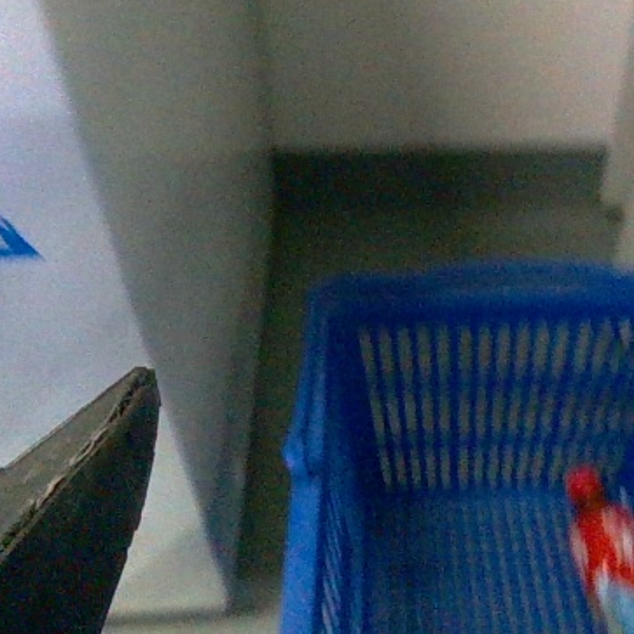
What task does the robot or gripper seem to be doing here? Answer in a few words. moving an item into or out of a basket
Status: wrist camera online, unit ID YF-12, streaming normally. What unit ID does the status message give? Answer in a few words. YF-12
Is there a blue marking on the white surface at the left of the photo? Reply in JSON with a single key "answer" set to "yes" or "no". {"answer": "yes"}
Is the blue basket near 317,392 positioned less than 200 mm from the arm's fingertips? No
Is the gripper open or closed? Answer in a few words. can't tell, only one jaw visible
